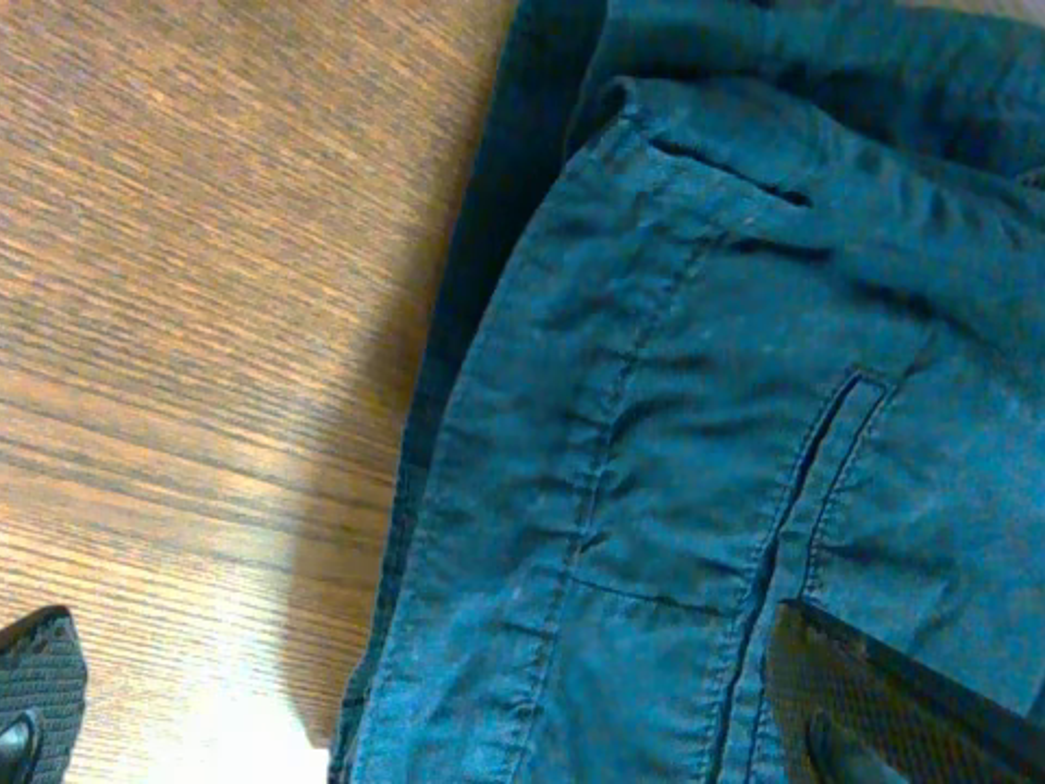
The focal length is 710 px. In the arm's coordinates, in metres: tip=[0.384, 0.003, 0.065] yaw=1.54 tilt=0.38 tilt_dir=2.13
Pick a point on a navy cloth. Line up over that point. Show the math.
Navy cloth: pixel (767, 401)
Where the gripper would land: (320, 458)
Error right in the image ≈ 0.130 m
Error up in the image ≈ 0.005 m
Image right, in the arm's axes = (cos(yaw), sin(yaw)) = (cos(1.54), sin(1.54)) = (0.031, 1.000)
Image up, in the arm's axes = (-sin(yaw), cos(yaw)) = (-1.000, 0.031)
Move = error right × image right + error up × image up = 0.130 × (0.031, 1.000) + 0.005 × (-1.000, 0.031) = (-0.001, 0.130) m
Goal = tip + move = (0.384, 0.003) + (-0.001, 0.130) = (0.383, 0.133) m
Distance to move = √((-0.001)² + 0.130²) = 0.130 m
Lined up to begin with (within 0.02 m)? 0.130 ≥ 0.02, so no
